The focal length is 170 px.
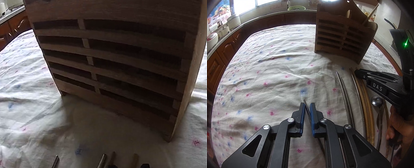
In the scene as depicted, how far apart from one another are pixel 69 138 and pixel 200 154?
0.384 ft

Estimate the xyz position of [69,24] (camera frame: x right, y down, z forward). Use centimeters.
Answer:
(-2.5, -4.5, 11.6)

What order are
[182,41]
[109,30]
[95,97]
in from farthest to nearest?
[95,97]
[109,30]
[182,41]

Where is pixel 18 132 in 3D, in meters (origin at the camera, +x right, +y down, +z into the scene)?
(-0.096, 0.047, 0.162)

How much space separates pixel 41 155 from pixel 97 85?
82mm

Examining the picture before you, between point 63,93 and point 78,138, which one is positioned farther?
point 63,93

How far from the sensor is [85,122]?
15.6 cm

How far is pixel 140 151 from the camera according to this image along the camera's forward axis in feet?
0.404

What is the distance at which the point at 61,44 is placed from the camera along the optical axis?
0.451 ft

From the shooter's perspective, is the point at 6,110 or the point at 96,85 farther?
the point at 6,110

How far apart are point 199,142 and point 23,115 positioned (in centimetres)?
19.4

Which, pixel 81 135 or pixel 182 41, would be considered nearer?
pixel 182 41

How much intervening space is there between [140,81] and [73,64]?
64 mm

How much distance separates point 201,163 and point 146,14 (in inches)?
4.56

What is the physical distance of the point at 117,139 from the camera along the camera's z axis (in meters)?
0.136

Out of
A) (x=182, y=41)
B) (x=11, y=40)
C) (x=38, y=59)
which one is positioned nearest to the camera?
(x=182, y=41)

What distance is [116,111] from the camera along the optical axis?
0.152 metres

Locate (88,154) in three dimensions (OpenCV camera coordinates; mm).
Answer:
(-14, 58, 128)

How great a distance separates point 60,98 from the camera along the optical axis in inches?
7.55

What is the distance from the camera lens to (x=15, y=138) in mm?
156

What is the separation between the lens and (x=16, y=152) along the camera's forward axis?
14.3cm

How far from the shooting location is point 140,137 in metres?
0.133

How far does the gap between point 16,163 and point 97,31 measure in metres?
0.138
